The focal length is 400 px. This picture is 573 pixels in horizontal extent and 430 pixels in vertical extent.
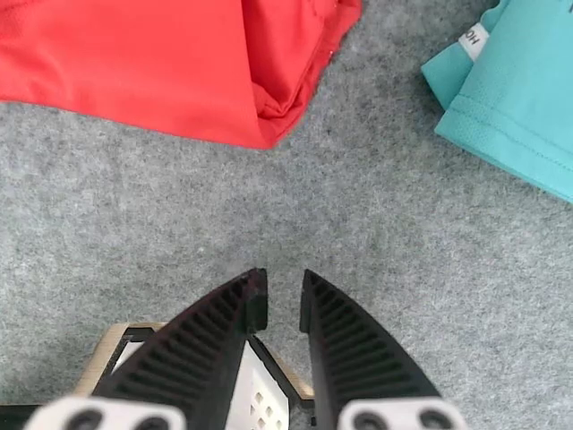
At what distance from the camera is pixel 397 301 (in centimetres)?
22.2

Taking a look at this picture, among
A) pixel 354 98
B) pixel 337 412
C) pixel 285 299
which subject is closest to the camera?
pixel 337 412

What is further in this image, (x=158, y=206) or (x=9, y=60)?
(x=158, y=206)

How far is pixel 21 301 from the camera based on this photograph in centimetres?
21.3

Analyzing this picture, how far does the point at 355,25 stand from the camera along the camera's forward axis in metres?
0.178

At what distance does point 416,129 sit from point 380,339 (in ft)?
0.411

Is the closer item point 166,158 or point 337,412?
point 337,412

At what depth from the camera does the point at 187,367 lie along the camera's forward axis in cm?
8.8

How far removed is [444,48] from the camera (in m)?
0.182

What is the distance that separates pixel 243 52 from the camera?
0.468 ft

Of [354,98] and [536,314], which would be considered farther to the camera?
[536,314]

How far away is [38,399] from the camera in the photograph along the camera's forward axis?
9.17 inches

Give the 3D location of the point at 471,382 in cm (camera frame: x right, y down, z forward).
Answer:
(10.5, 9.9, 24.2)

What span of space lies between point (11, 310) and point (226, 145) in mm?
146

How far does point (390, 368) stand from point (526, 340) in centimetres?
19.0

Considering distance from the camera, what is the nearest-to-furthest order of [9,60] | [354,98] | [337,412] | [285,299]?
[337,412], [9,60], [354,98], [285,299]

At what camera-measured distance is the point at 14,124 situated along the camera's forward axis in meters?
0.185

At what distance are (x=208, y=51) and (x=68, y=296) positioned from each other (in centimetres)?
15.0

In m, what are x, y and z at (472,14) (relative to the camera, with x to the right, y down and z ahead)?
(0.078, -0.088, 0.178)

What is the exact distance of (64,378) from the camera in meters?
0.229

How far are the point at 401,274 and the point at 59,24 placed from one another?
189 mm

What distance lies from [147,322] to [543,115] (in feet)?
0.700

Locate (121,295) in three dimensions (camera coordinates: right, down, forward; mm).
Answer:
(-92, 42, 214)
